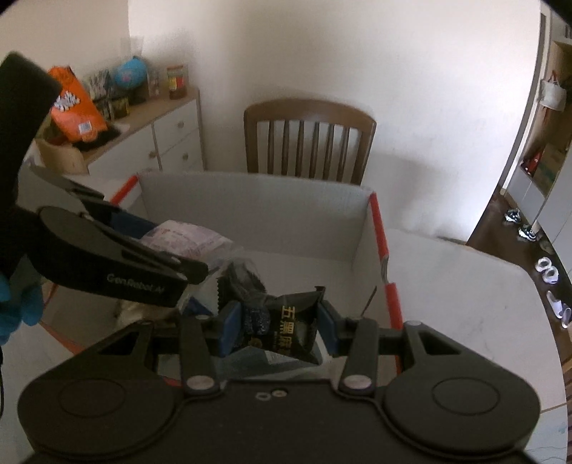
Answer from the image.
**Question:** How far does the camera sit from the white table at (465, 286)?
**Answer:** about 12.2 inches

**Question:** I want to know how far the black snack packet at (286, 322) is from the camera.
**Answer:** about 5.4 inches

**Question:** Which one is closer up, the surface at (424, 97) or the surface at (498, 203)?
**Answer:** the surface at (424, 97)

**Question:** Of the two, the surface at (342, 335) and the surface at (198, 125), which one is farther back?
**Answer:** the surface at (198, 125)

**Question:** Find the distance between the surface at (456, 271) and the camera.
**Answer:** about 13.0 inches

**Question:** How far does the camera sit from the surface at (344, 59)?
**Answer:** about 28.5 inches

